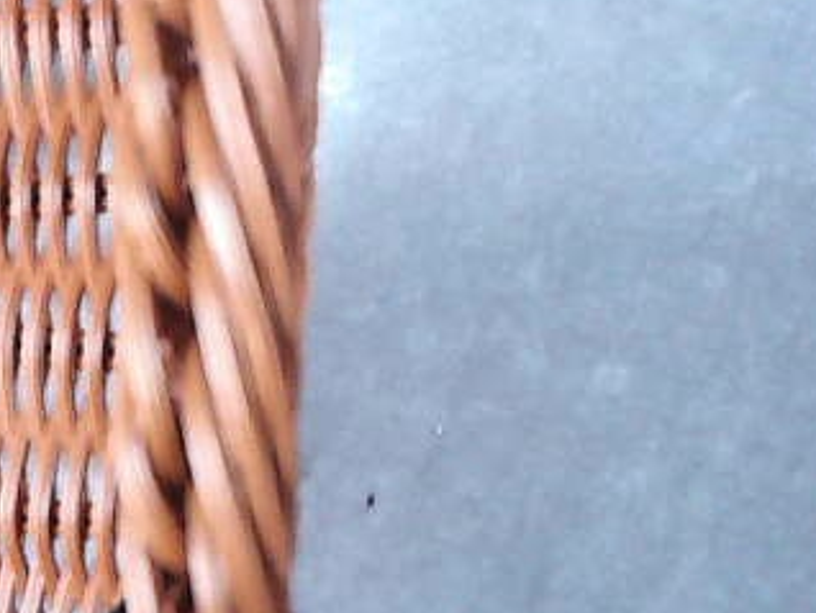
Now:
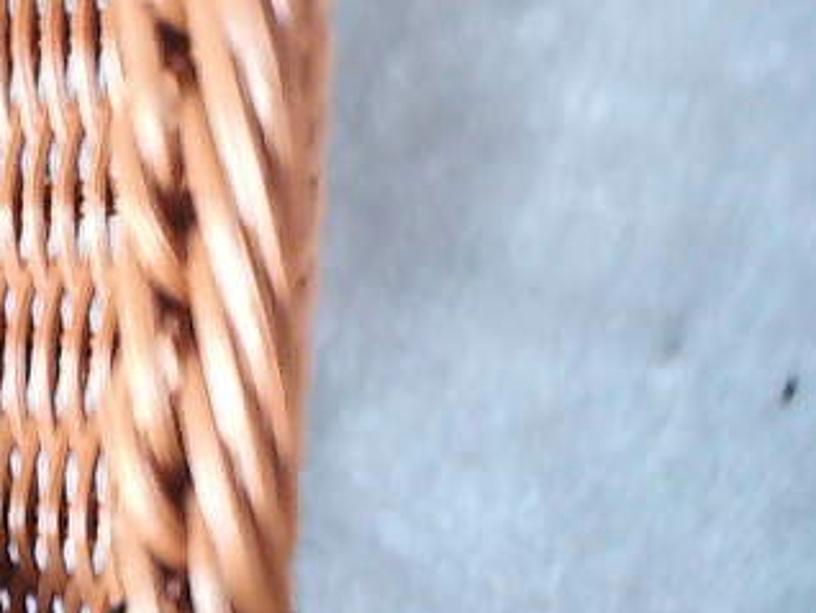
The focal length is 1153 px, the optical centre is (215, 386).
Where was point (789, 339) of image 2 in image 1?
[370, 470]
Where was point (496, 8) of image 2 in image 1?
hidden
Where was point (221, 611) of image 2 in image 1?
moved
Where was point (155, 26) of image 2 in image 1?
moved
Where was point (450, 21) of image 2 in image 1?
hidden
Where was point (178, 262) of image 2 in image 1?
moved
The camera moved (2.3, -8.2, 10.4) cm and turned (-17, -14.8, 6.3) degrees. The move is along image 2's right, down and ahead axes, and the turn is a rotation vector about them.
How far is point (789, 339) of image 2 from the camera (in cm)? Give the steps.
Same point in image 1: (370, 470)
Lens distortion: small
Without the rotation = (370, 470) rotated by (17, 14.8, -6.3) degrees = (691, 78)
Disparity in y = 78 − 339 = -261 px
Pixels from centre = 78 − 386 = -308 px
Depth = (focal length × move down − pixels from centre × move ahead) ÷ disparity = (1153 × (-8.2) − (-308) × 10.4) ÷ (-261) = (-9454.6 − (-3203.2)) ÷ (-261) = -6251.4 ÷ (-261) = 24.0 cm
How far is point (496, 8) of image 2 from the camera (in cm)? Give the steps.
Same point in image 1: hidden, so can't triangulate
Estimated depth ≈ 28.2 cm
